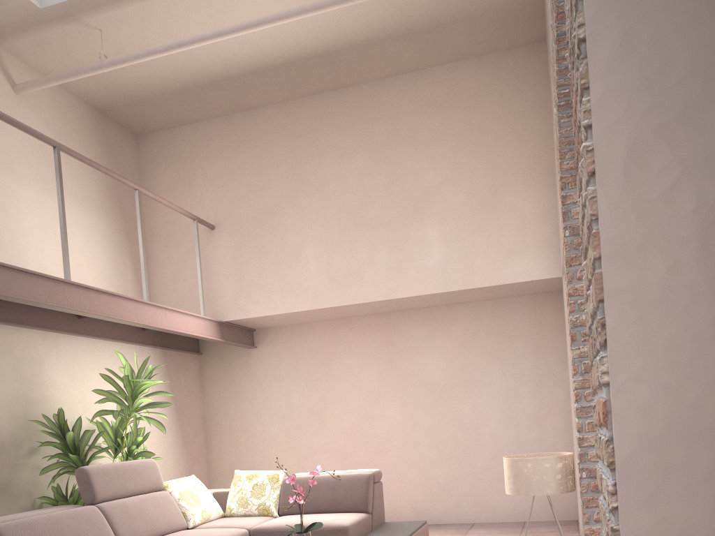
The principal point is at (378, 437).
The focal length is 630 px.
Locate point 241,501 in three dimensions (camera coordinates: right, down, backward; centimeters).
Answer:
(-115, 54, -530)

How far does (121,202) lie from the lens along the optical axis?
626cm

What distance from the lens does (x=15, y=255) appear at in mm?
4978

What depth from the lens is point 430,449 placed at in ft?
21.5

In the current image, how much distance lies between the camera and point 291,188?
6138 millimetres

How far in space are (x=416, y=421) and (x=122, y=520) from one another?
323 centimetres

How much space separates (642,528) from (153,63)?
230 inches

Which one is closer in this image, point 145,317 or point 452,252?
point 145,317

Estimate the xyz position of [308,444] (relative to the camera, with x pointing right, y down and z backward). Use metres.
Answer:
(-0.77, 0.09, -6.93)

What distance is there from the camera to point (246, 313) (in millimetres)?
6324

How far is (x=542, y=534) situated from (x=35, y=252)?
488 cm

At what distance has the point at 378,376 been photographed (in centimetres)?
668

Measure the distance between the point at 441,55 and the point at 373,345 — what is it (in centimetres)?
270

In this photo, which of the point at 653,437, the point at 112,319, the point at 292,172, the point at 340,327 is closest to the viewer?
the point at 653,437

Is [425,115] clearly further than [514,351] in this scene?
No

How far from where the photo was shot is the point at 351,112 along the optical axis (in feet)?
19.5

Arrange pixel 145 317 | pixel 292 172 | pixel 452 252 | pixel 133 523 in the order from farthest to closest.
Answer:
pixel 292 172 > pixel 452 252 > pixel 145 317 > pixel 133 523

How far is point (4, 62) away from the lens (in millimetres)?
5005

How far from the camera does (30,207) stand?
516cm

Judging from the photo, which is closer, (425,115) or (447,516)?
(425,115)

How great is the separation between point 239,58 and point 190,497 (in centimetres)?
372

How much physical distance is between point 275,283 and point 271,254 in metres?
0.28

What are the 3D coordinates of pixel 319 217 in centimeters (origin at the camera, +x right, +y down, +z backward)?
(-57, -211, -607)
